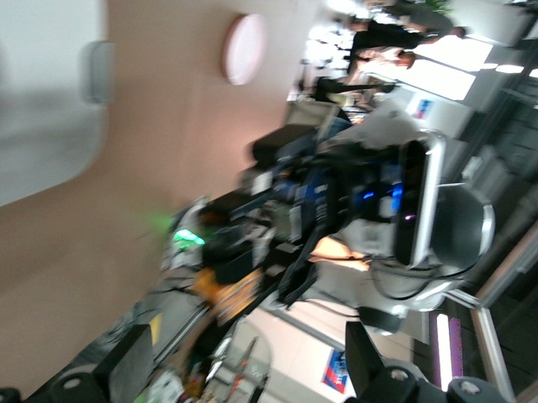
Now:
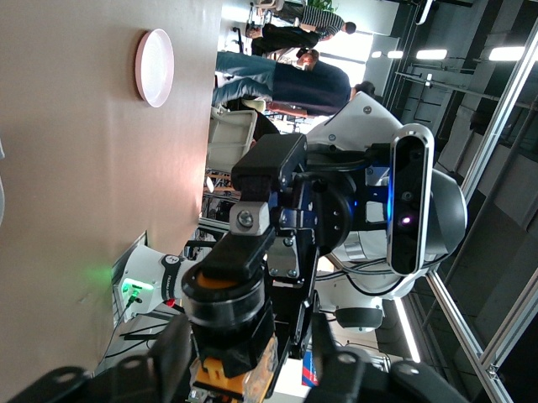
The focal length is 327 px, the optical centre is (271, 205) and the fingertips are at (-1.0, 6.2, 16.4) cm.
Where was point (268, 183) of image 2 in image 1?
[268, 157]
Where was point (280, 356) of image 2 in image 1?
[263, 290]
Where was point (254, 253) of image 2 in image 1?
[241, 205]
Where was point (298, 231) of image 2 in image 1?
[303, 206]
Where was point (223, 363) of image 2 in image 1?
[215, 272]
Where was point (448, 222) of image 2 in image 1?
[465, 237]
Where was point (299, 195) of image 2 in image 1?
[307, 175]
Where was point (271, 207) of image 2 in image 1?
[272, 178]
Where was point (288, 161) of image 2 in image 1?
[293, 144]
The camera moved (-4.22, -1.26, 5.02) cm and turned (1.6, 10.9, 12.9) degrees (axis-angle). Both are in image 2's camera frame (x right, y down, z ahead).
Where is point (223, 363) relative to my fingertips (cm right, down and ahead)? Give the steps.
Same point in image 1: (215, 272)
Lens distortion: small
With the camera's turn undone = (215, 272) rotated by (-1.6, -10.9, -12.9) degrees = (167, 304)
Disparity in y = 304 - 363 = -59 px
Pixels from centre = 304 - 205 = 99 px
Depth = (focal length * move down - pixels from centre * move ahead) / disparity = (327 * (-1.26) - 99 * 5.02) / (-59) = (-412.02 - 496.98) / (-59) = -909 / (-59) = 15.4 cm
Right of the camera ≈ -2.3 cm
Down from the camera ≈ 7.6 cm
From the fingertips = (right, down, depth) - fingertips = (-2.3, 7.6, 15.4) - (-1.0, 6.2, 16.4) = (-1.3, 1.4, -1.0) cm
Between the fingers? maybe
